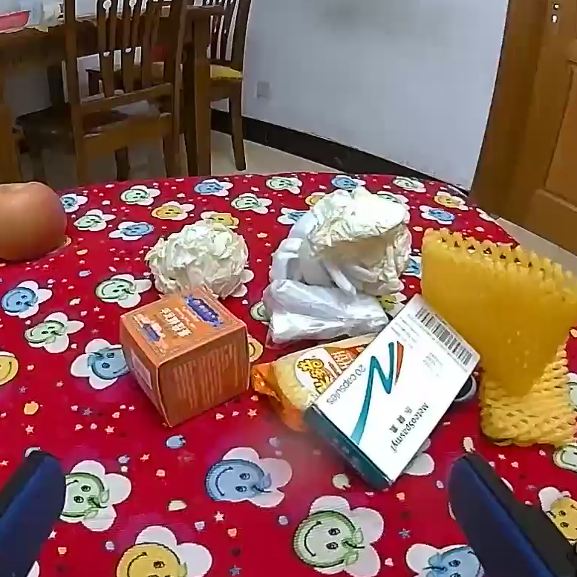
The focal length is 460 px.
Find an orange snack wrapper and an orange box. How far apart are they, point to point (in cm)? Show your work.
Orange snack wrapper: pixel (304, 378), depth ≈ 22.2 cm
Orange box: pixel (186, 356), depth ≈ 20.1 cm
Gap across the image ≈ 5.5 cm
Depth gap = 22.2 - 20.1 = 2.1 cm
Total distance = sqrt(gap across the image^2 + depth gap^2) = sqrt(5.5^2 + 2.1^2) = 5.9 cm
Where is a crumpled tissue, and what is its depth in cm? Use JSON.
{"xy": [197, 259], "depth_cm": 26.6}
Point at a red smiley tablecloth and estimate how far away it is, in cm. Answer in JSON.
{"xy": [192, 502], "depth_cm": 18.8}
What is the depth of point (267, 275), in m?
0.326
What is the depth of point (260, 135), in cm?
221.0
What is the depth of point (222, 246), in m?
0.276
